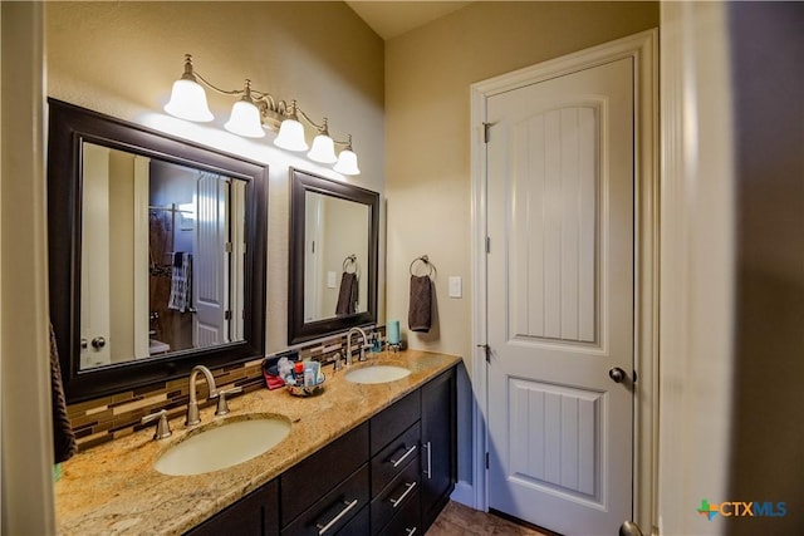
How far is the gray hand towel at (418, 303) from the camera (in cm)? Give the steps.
Edges: (421, 275), (419, 332)
Real span ~ 33.7 cm
Apparent span = sqrt((421 - 419)**2 + (332 - 275)**2) = 57 px
Focal length ~ 330 px
Distance from the camera = focal length * real span / apparent span = 330 * 33.7 / 57 = 195.1 cm
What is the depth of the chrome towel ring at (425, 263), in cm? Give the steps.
Edges: (409, 268), (436, 268)
Real span ~ 16.6 cm
Apparent span = 436 - 409 = 27 px
Distance from the camera = focal length * real span / apparent span = 330 * 16.6 / 27 = 202.9 cm
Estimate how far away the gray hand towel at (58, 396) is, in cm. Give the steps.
Edges: (51, 323), (57, 464)
Real span ~ 22.9 cm
Apparent span = sqrt((57 - 51)**2 + (464 - 323)**2) = 141 px
Distance from the camera = focal length * real span / apparent span = 330 * 22.9 / 141 = 53.6 cm
